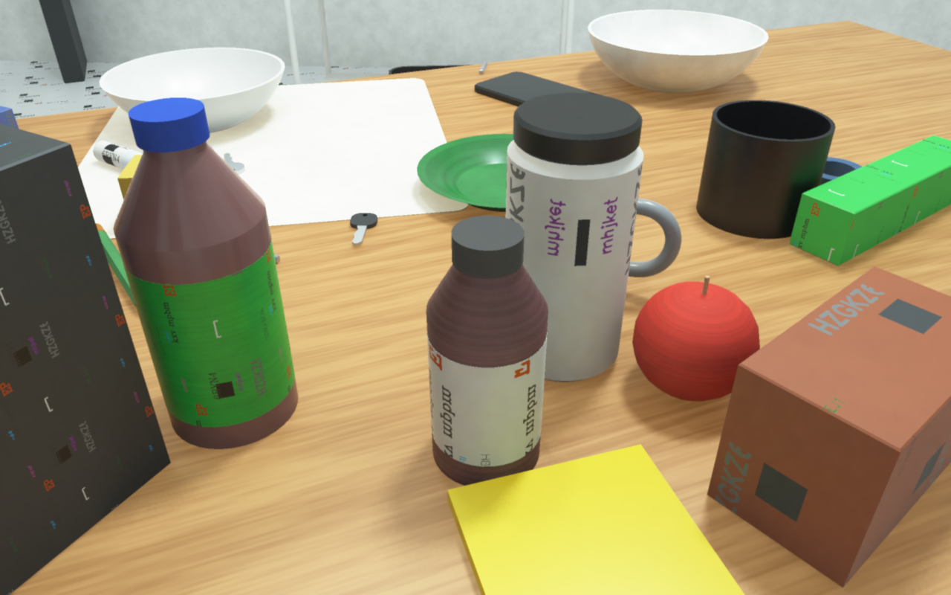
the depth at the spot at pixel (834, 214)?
approx. 0.511 m
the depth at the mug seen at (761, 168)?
approx. 0.527 m
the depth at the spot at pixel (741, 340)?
approx. 0.372 m
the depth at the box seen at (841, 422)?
approx. 0.280 m
